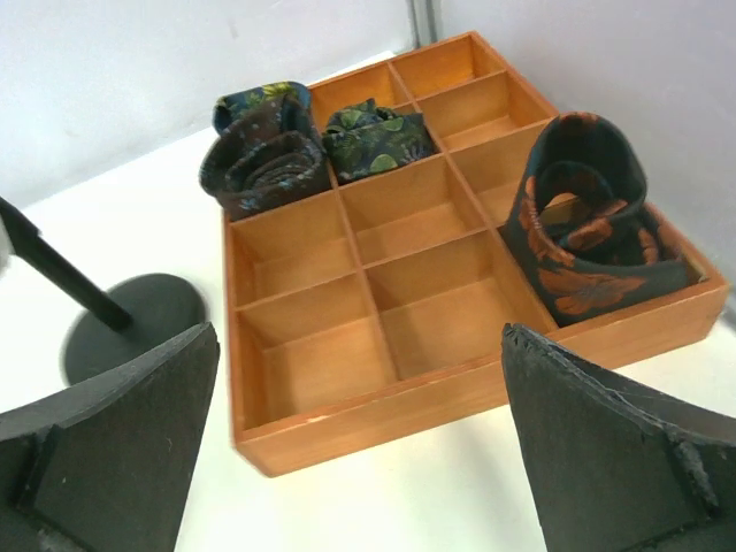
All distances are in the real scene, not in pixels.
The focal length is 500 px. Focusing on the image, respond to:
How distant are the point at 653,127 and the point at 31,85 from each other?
1.837 ft

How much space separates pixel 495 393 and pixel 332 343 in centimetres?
11.2

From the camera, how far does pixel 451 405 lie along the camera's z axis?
0.27 meters

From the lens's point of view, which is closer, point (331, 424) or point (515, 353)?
point (515, 353)

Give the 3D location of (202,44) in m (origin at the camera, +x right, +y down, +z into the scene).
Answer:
(-0.175, -0.246, 0.525)

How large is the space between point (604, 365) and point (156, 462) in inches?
9.48

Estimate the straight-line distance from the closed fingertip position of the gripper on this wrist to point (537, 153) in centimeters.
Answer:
14.0

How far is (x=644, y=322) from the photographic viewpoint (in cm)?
24.9

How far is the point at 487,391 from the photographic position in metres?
0.26

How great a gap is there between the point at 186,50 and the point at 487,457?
49.4 cm

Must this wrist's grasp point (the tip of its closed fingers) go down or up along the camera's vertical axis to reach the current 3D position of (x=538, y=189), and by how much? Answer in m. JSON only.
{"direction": "up", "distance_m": 0.063}

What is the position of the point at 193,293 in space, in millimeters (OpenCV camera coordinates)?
(-134, 14, 380)

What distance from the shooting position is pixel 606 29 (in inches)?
13.64

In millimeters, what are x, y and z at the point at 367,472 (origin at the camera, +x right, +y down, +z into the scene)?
(0, 108, 273)

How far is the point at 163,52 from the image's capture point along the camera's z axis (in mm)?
516

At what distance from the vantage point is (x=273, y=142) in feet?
1.31

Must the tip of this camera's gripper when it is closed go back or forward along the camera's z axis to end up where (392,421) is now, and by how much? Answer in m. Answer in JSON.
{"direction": "forward", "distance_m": 0.114}

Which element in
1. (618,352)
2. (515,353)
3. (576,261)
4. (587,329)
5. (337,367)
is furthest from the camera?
(337,367)

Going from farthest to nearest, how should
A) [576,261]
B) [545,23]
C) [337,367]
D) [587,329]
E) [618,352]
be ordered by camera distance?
[545,23] → [337,367] → [618,352] → [587,329] → [576,261]

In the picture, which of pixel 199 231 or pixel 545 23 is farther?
pixel 199 231

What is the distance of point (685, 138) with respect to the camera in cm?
32.7

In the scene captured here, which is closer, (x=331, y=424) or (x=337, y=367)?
(x=331, y=424)

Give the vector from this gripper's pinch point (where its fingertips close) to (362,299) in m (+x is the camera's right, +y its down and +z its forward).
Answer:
(0.000, -0.002, 0.174)

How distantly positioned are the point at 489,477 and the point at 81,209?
485mm

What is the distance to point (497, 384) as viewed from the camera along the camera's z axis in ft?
0.85

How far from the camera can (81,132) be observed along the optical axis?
0.54m

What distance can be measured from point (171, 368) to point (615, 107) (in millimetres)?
378
